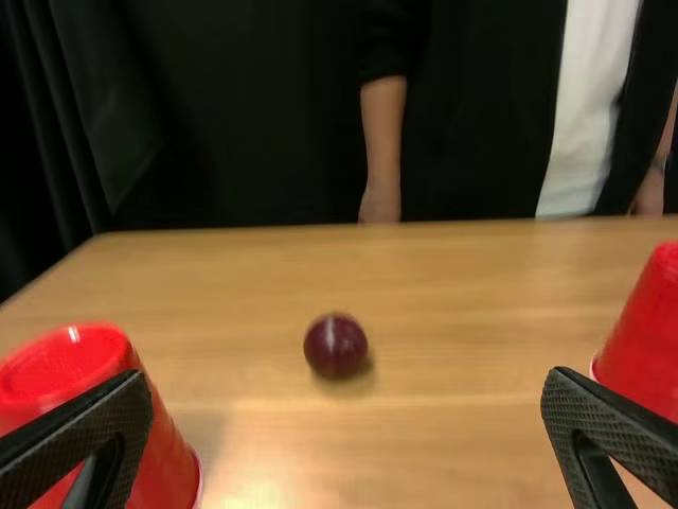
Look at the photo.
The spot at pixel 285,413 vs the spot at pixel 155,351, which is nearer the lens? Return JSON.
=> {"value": "spot at pixel 285,413"}
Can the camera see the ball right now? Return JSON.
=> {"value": true}
